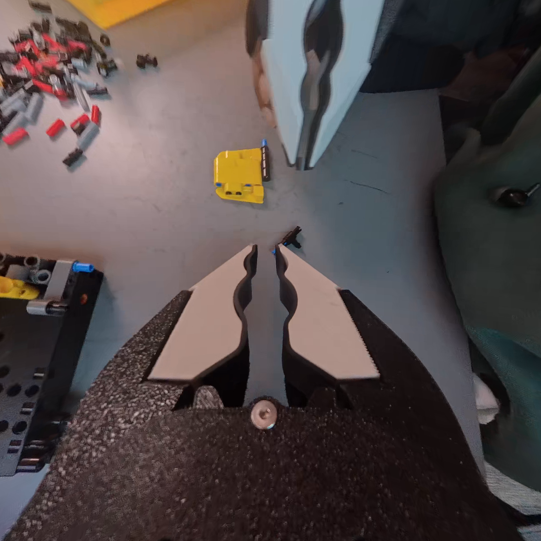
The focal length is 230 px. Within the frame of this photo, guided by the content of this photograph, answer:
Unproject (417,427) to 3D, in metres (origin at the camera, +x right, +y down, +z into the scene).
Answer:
(0.035, 0.037, 0.054)

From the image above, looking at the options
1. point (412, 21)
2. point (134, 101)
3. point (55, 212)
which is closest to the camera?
point (55, 212)

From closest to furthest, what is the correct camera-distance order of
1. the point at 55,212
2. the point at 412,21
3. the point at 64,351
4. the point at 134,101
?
the point at 64,351, the point at 55,212, the point at 134,101, the point at 412,21

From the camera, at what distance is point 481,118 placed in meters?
0.26

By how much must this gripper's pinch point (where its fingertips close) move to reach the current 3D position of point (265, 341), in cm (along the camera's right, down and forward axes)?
(-0.4, 6.5, 1.0)

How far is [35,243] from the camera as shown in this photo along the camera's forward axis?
0.512ft

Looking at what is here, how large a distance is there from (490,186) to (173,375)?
23.3 centimetres

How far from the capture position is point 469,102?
0.913 ft

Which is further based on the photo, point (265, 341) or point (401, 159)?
point (401, 159)

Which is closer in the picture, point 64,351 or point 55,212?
point 64,351

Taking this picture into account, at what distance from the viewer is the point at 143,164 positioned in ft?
0.61

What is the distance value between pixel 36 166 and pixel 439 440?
27.1 cm

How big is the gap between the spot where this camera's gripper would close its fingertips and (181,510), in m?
0.13

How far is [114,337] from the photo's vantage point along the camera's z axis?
0.15 meters

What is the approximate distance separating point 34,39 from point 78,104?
0.231 ft

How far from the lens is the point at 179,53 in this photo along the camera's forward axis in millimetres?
221

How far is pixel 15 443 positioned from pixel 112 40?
12.45 inches

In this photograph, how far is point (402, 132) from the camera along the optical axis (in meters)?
0.24

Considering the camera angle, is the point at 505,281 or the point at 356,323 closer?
the point at 356,323

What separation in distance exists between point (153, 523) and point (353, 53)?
0.665 ft

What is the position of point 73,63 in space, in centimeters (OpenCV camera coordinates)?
(-16.9, -17.7, 19.4)

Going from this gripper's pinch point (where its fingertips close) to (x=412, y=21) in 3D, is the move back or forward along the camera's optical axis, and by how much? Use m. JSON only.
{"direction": "forward", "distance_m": 0.072}

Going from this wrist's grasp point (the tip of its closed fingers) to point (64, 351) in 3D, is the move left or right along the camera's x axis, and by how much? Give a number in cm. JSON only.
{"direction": "left", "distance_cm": 11.7}

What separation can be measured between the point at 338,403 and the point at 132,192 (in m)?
0.20

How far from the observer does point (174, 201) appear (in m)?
0.18

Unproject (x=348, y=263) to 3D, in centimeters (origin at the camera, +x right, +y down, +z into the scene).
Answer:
(6.6, -0.6, 19.0)

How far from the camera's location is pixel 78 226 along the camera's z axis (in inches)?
6.44
